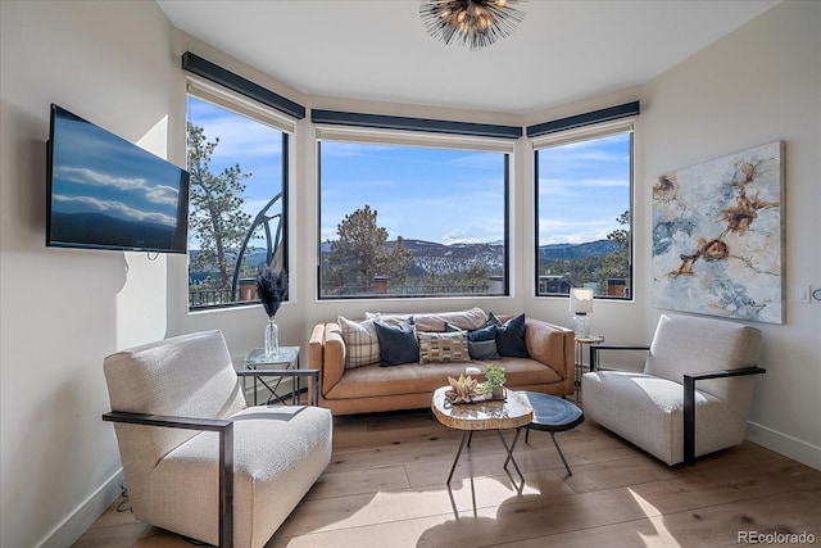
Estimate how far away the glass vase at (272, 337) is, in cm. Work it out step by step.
Opposite edges: (271, 318), (271, 358)
True size: about 32.9 cm
Apparent size = 358 - 318 = 40 px
Focal length: about 360 px
Depth = focal length * true size / apparent size = 360 * 32.9 / 40 = 296.1 cm
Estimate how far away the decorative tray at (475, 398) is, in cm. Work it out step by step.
Opposite edges: (444, 397), (507, 396)
True size: about 39.4 cm
Apparent size = sqrt((507 - 444)^2 + (397 - 396)^2) = 63 px
Depth = focal length * true size / apparent size = 360 * 39.4 / 63 = 225.1 cm
